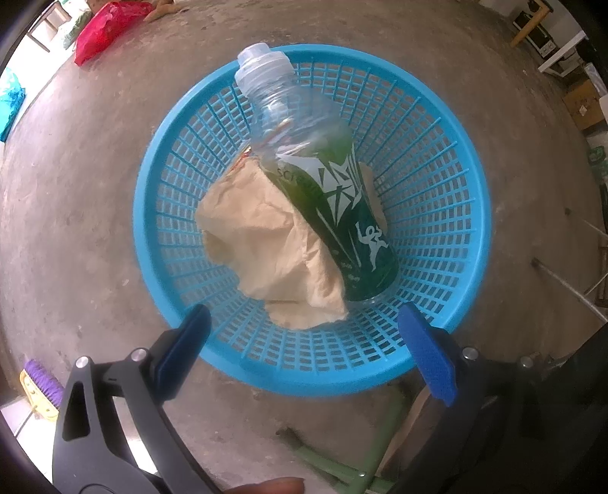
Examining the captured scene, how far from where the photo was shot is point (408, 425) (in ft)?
0.927

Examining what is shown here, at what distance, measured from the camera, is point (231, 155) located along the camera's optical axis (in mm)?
192

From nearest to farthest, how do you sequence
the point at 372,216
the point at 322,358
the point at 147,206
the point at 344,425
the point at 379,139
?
the point at 147,206, the point at 322,358, the point at 372,216, the point at 379,139, the point at 344,425

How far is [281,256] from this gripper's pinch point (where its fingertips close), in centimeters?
5.2

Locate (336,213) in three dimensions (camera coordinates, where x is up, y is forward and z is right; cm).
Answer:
(2.1, 16.4, 2.2)

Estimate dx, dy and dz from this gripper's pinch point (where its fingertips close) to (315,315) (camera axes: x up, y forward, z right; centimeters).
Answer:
(-2.8, 6.5, 0.9)

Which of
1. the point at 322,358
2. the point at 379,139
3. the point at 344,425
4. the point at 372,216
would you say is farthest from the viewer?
the point at 344,425

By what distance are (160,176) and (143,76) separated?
1.699 feet

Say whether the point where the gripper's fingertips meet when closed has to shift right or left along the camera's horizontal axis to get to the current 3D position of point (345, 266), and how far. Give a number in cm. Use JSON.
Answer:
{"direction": "right", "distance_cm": 3.3}

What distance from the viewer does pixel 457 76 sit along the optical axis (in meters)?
0.391

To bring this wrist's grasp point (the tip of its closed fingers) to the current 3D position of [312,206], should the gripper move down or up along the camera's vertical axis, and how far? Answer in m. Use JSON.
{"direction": "up", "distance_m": 0.059}

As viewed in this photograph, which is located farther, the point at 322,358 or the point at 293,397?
the point at 293,397

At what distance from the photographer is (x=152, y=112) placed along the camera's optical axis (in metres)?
0.356

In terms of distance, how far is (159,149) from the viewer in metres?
0.133

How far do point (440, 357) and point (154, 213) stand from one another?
180 mm

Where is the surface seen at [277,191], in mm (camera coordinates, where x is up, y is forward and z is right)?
(35, 155, -19)

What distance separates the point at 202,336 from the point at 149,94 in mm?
550

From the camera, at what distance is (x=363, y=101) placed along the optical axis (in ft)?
0.595

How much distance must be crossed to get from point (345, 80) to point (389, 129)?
0.211ft

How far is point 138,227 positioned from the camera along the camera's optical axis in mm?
127

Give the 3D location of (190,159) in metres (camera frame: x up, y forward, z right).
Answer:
(0.067, 0.164, -0.093)

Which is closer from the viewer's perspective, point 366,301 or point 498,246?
point 366,301

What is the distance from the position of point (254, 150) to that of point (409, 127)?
0.448 ft

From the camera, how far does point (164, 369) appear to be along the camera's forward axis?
63 mm

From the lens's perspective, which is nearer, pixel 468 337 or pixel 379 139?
pixel 379 139

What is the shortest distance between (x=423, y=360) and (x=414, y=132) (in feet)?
0.598

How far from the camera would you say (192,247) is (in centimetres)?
17.9
